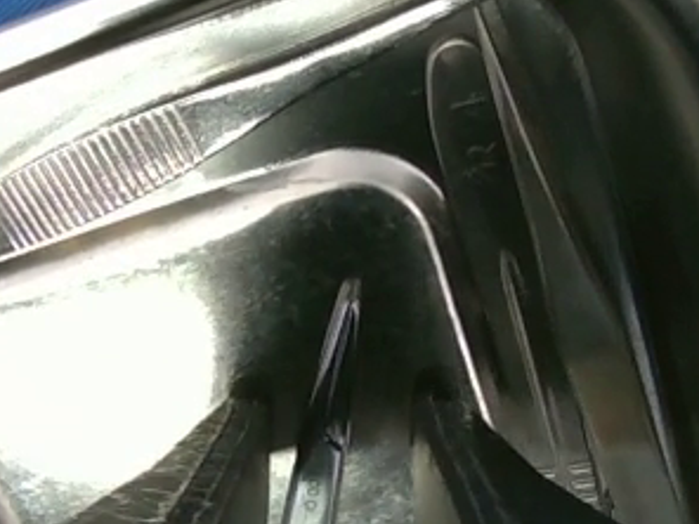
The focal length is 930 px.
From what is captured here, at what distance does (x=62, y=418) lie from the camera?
0.152m

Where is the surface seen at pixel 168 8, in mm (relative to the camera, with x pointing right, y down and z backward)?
(-19, -27, -99)

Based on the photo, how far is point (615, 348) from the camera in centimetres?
14.4

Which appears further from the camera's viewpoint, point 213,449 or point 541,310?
point 541,310

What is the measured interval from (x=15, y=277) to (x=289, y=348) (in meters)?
0.044

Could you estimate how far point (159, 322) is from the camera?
145mm

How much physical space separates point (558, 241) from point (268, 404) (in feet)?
0.173

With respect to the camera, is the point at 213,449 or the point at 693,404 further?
the point at 693,404

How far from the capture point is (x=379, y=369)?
0.486 feet

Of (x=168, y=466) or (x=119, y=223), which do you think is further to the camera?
(x=119, y=223)

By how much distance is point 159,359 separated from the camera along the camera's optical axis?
0.147 m

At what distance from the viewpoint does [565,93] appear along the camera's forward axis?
12.9 centimetres

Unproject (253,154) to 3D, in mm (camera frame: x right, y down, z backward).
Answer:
(-14, -15, -135)

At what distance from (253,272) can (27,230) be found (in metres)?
0.035

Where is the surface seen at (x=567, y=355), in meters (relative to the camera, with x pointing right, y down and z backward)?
(0.034, 0.015, -0.145)

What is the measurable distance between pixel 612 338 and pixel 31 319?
0.090 meters

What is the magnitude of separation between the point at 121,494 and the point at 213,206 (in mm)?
51

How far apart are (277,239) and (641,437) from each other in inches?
2.65

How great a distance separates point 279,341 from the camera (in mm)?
146

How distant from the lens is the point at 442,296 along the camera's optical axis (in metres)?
0.143

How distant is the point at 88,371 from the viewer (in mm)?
148
